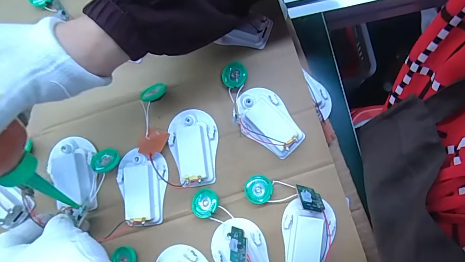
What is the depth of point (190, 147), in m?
0.306
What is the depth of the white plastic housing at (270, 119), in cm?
31.7
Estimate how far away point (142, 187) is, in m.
0.303
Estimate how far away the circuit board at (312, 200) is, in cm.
29.8
